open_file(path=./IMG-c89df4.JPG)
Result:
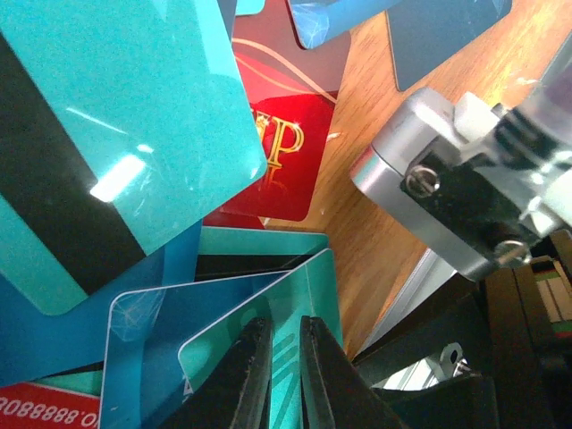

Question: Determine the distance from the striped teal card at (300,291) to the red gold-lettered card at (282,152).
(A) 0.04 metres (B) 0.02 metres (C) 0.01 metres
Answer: A

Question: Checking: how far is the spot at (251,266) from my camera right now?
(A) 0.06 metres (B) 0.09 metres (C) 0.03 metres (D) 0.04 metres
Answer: B

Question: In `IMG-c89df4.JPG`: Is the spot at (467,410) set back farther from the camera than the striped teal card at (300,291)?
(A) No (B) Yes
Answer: A

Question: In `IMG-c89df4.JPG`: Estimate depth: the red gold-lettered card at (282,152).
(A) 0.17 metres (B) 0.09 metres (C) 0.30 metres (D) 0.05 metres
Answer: B

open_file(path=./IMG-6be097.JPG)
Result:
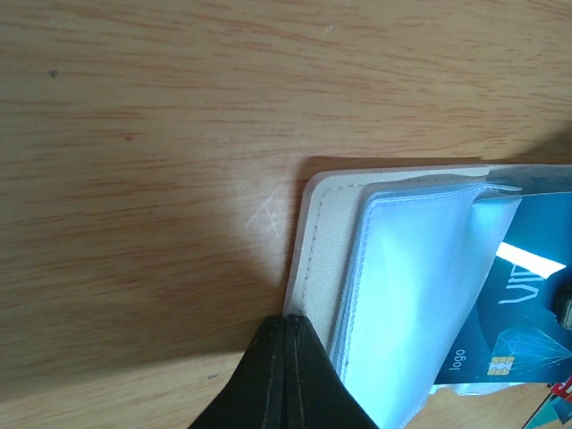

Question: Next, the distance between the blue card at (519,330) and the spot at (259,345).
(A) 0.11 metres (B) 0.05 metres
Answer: A

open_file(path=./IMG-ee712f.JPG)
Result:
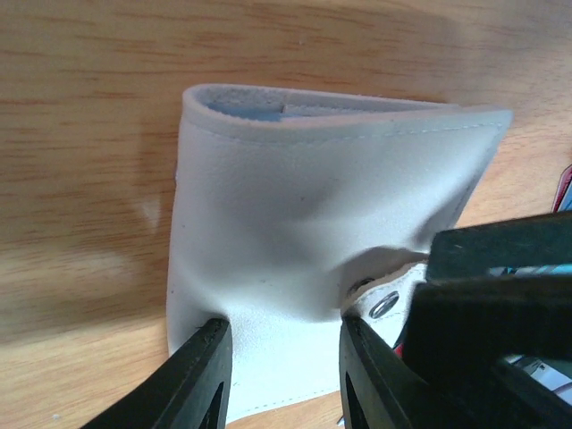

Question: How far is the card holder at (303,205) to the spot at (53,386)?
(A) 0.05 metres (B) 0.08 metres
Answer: B

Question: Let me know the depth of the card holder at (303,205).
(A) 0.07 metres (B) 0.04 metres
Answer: A

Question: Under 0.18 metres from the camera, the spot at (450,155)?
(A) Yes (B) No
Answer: A

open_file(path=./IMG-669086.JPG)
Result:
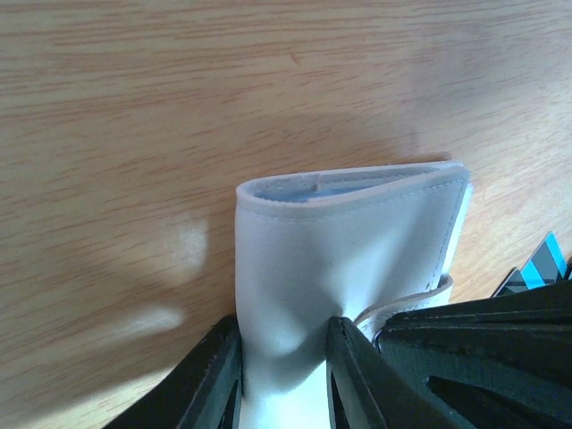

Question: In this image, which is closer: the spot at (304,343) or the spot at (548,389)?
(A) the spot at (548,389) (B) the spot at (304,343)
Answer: A

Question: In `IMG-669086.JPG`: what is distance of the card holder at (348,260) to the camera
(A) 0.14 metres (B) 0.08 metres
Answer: B

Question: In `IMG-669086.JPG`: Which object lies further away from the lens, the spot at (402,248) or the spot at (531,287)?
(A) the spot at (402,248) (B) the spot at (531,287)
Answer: B

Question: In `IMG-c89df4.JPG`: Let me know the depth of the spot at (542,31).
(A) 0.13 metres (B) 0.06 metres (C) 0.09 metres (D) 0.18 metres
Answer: D

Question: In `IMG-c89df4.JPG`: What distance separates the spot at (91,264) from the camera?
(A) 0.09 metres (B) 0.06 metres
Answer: B

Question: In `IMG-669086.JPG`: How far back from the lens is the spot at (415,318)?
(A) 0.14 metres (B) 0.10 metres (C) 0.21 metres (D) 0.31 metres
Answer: B

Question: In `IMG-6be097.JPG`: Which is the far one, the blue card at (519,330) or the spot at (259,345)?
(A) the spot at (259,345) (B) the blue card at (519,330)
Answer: B

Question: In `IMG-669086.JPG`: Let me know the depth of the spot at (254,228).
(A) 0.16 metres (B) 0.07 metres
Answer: B

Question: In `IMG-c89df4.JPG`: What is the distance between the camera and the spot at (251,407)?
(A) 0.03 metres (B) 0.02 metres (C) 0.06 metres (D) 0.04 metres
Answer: C

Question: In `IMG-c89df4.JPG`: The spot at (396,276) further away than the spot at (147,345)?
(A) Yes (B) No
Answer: A

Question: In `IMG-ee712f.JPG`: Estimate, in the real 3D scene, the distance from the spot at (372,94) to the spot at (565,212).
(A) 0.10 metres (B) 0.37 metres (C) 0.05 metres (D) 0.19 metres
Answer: C

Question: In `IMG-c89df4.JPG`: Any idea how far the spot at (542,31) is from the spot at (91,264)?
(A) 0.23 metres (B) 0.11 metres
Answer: A

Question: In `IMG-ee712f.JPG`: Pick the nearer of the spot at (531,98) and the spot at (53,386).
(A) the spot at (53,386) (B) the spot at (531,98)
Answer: A

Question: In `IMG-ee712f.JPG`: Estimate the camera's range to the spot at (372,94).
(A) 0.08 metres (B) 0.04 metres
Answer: A

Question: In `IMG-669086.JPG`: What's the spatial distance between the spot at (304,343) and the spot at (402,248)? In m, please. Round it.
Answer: 0.04 metres

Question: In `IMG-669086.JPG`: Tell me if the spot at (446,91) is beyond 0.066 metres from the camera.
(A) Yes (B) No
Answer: A

